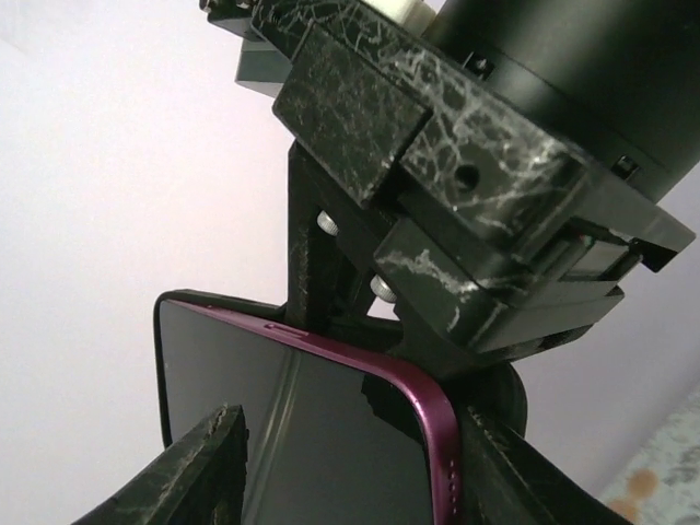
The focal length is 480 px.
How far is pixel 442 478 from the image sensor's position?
0.081 m

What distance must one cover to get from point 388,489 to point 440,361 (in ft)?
0.090

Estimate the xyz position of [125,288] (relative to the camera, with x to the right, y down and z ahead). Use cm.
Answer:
(-21.8, 2.5, 45.1)

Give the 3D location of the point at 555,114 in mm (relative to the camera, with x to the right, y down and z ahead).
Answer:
(31, -22, 72)

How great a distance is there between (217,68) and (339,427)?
0.424 metres

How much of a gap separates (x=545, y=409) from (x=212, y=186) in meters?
0.391

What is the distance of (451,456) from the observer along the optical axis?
0.082m

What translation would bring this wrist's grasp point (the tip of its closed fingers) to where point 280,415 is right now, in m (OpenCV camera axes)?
(-0.017, 0.004, 0.024)

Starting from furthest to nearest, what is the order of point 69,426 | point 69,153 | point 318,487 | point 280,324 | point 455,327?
point 69,426, point 69,153, point 280,324, point 318,487, point 455,327

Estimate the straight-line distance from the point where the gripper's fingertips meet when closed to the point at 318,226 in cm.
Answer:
4.7

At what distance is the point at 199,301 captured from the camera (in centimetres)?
16.0

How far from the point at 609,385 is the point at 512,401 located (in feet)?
1.497

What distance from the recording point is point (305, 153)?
105 mm

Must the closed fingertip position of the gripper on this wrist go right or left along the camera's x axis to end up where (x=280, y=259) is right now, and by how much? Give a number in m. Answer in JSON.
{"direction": "left", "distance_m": 0.067}

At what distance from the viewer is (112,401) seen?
1.516ft

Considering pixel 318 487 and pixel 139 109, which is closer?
pixel 318 487

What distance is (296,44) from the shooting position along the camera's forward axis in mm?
74

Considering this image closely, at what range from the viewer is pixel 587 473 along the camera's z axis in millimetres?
478

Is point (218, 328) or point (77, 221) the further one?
point (77, 221)

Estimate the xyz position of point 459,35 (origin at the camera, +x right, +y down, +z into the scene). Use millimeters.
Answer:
(18, -38, 79)

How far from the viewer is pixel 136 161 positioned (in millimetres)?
439

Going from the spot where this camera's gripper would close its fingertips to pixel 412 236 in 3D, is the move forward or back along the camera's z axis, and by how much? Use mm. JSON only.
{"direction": "back", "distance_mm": 31}

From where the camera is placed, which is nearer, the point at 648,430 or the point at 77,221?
the point at 77,221

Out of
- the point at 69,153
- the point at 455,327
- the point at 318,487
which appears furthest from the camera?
the point at 69,153

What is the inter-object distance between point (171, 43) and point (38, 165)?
0.168m

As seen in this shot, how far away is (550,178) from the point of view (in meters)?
0.049
